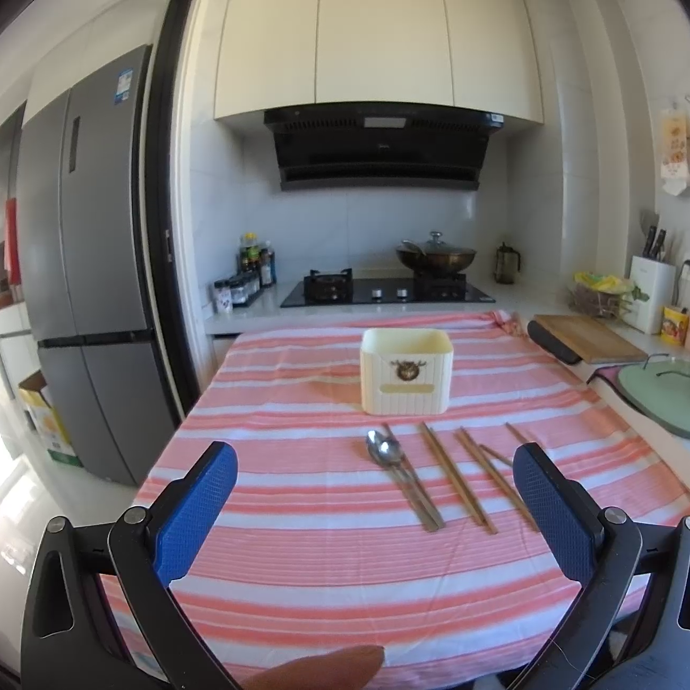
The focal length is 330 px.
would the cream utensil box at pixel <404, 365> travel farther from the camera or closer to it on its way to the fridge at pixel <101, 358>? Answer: farther
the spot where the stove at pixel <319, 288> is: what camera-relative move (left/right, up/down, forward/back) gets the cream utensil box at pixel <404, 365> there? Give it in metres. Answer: 0.255 m to the left, 0.257 m up, 0.641 m forward
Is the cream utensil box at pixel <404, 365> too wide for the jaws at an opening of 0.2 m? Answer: no
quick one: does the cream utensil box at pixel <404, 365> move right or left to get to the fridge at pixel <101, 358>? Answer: left
